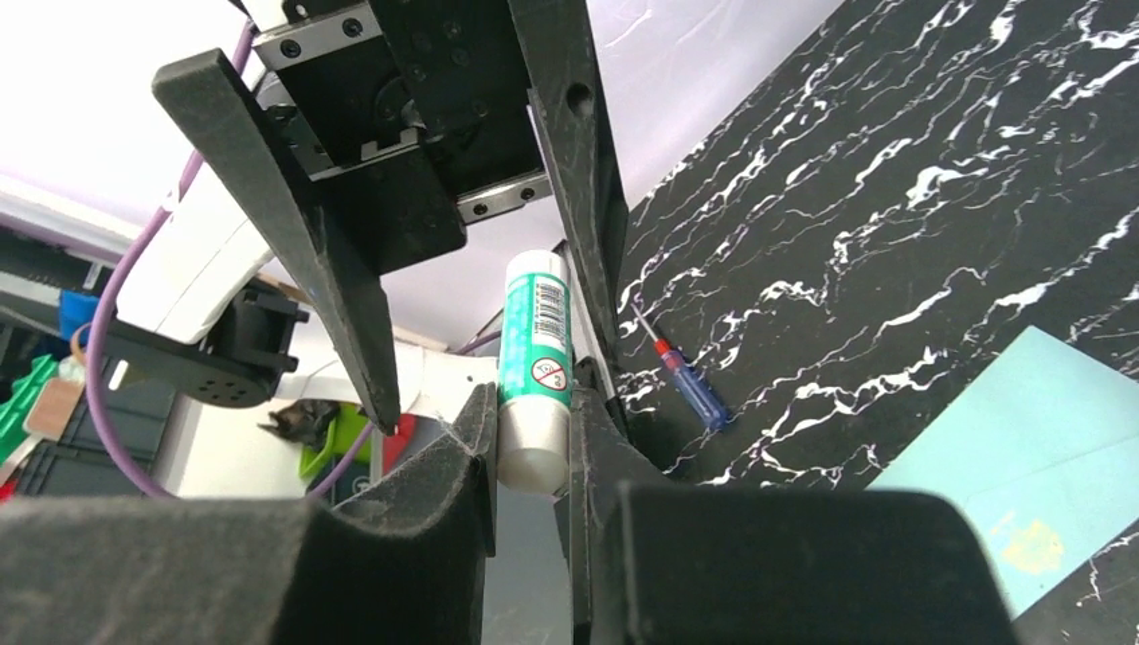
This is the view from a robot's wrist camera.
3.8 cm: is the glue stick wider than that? Nope
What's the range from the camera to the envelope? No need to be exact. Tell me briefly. The estimated depth of the envelope from the camera is 36 cm.
